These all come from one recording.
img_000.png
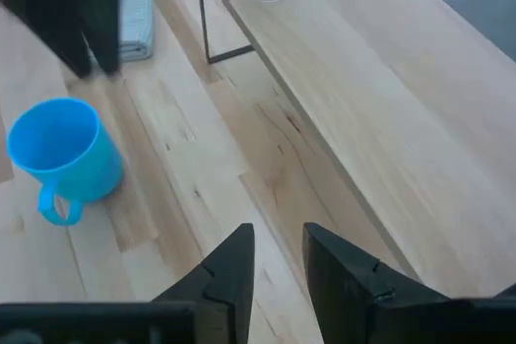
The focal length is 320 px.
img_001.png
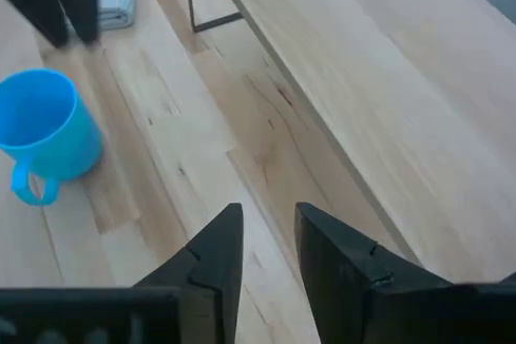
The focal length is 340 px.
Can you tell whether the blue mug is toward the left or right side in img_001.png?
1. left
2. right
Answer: 1
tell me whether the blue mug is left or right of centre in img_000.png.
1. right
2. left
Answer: 2
